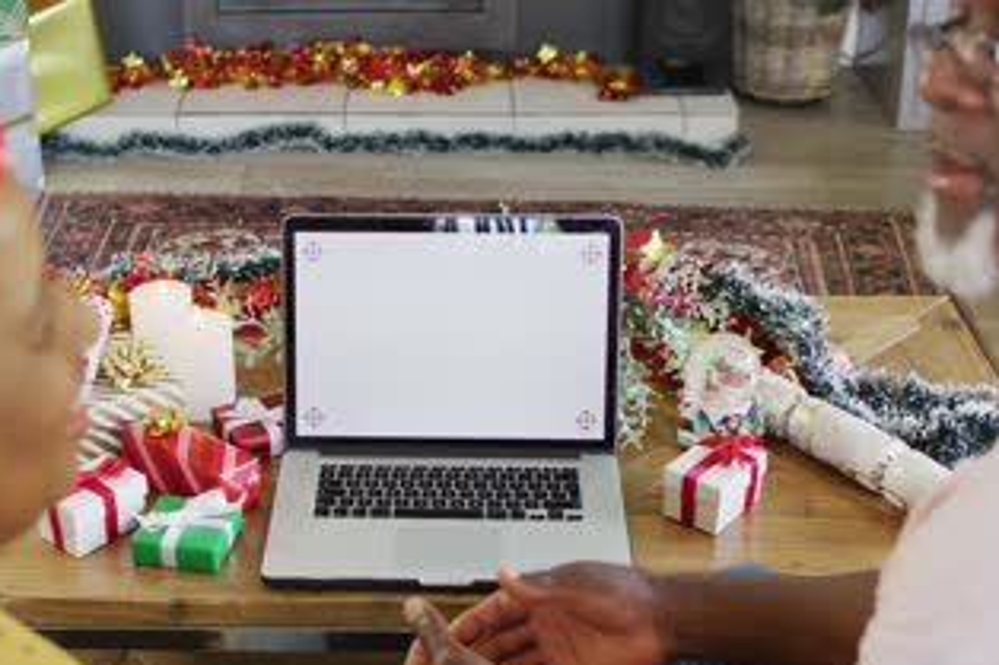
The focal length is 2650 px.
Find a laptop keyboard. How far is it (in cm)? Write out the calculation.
Position in the image: (450, 491)
Edge pixels: (319, 491), (577, 494)
Apparent size = sqrt((577 - 319)^2 + (494 - 491)^2) = 258 px
True size ≈ 26.1 cm
Depth = focal length * true size / apparent size = 2650 * 26.1 / 258 = 268.1 cm
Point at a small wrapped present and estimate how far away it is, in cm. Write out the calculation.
Position in the image: (189, 459)
Edge pixels: (125, 431), (259, 488)
Apparent size = sqrt((259 - 125)^2 + (488 - 431)^2) = 146 px
True size ≈ 14.8 cm
Depth = focal length * true size / apparent size = 2650 * 14.8 / 146 = 268.6 cm
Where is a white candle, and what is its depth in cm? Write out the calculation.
Position in the image: (205, 361)
Edge pixels: (205, 310), (205, 421)
Apparent size = 421 - 310 = 111 px
True size ≈ 12.0 cm
Depth = focal length * true size / apparent size = 2650 * 12.0 / 111 = 286.5 cm
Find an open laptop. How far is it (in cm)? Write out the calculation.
Position in the image: (447, 399)
Edge pixels: (380, 583), (513, 217)
Apparent size = sqrt((513 - 380)^2 + (583 - 217)^2) = 389 px
True size ≈ 40.0 cm
Depth = focal length * true size / apparent size = 2650 * 40.0 / 389 = 272.5 cm
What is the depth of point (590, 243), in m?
2.691
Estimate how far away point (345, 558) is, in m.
2.582
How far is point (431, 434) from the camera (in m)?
2.750
